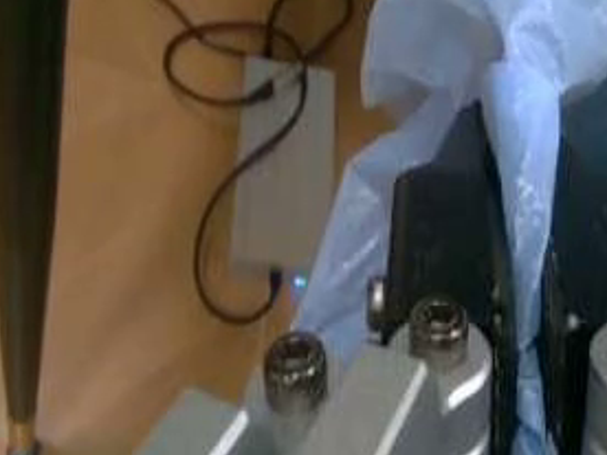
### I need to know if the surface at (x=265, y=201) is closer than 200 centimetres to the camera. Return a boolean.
true

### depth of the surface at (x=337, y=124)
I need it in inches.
Close to 43.6 inches.

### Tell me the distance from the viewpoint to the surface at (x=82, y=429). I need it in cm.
It's about 91.5 centimetres away.

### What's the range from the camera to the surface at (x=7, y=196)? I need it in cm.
56.2 centimetres.

